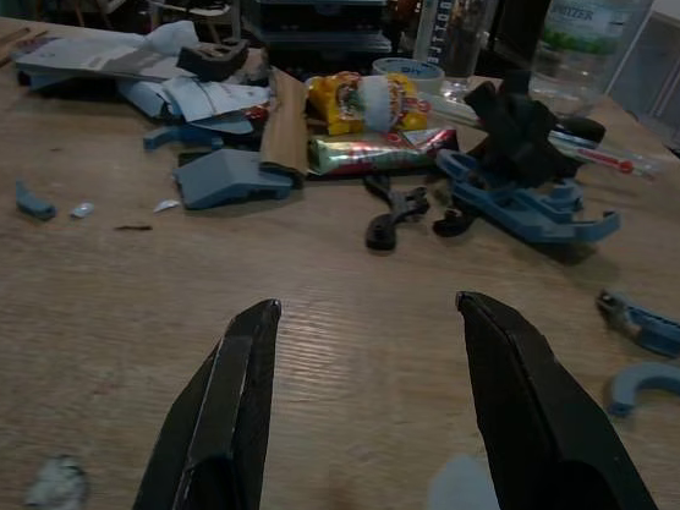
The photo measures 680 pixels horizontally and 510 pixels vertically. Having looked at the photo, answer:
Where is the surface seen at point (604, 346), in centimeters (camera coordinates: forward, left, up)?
(24.4, -12.8, -4.4)

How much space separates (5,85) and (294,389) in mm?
411

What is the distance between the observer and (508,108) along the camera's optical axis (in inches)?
12.33

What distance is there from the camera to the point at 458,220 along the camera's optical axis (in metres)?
0.311

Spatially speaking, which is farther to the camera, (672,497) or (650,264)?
(650,264)

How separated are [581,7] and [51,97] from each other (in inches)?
18.24

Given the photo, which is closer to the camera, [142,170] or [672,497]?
[672,497]

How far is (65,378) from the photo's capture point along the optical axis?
0.193 m

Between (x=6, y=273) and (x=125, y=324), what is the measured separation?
7.3cm

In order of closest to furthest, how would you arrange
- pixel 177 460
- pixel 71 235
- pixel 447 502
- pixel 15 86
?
pixel 177 460
pixel 447 502
pixel 71 235
pixel 15 86

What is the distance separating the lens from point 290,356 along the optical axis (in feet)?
0.705

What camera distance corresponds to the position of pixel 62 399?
0.186m

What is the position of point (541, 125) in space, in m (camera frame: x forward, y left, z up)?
(0.313, -0.126, 0.082)

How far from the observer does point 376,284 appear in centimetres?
26.2

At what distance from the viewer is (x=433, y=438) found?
19.0cm

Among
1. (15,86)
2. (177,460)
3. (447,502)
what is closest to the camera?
(177,460)

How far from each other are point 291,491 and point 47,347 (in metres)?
0.118

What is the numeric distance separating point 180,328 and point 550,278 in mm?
202

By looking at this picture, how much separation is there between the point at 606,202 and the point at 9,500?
0.388m

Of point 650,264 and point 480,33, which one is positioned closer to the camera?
point 650,264

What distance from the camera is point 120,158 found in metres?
0.343

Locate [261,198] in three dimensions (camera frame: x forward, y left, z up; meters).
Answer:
(0.319, 0.051, 0.036)

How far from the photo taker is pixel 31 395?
186 mm
